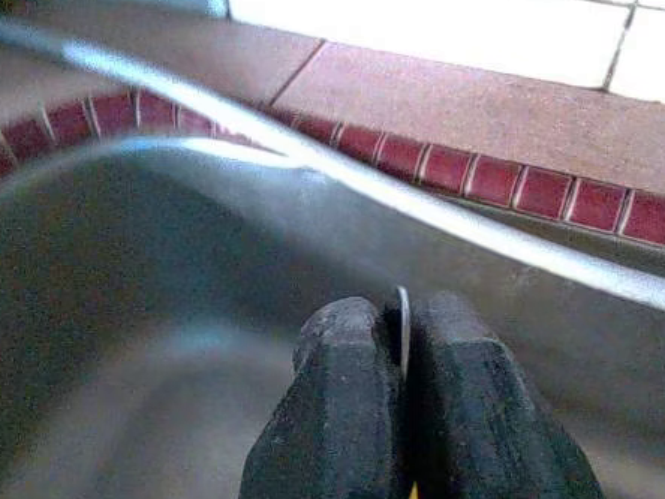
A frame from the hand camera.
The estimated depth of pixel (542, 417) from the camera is 6.4 centimetres.
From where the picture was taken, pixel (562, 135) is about 24.1 centimetres away.
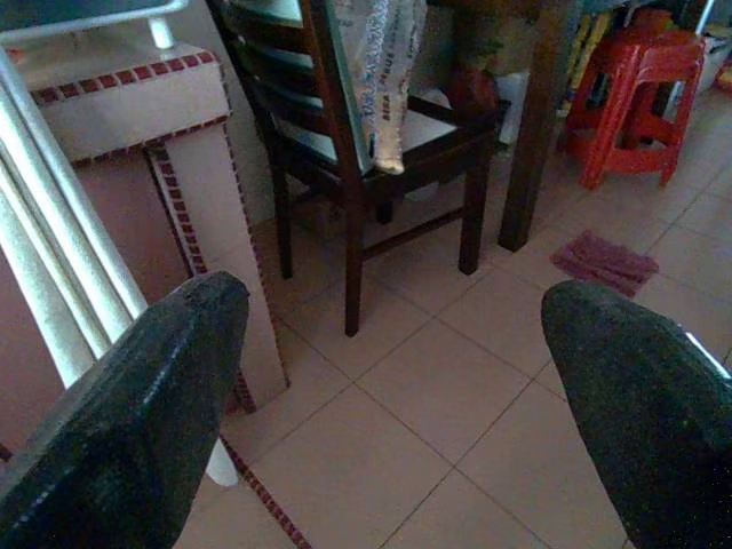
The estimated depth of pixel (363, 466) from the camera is 86.3 centimetres.
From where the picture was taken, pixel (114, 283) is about 52.0 centimetres away.
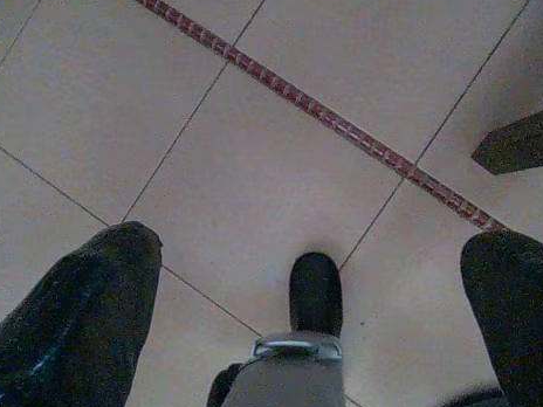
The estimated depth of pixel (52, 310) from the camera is 6.4 centimetres.
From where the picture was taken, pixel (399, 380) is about 63.9 centimetres away.
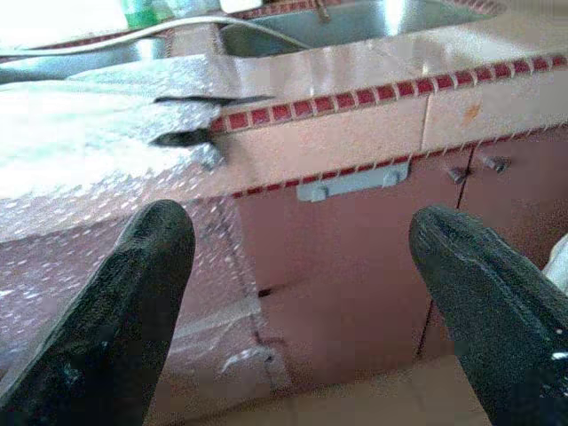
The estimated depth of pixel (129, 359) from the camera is 6.3 centimetres.
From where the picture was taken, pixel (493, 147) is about 45.1 centimetres away.
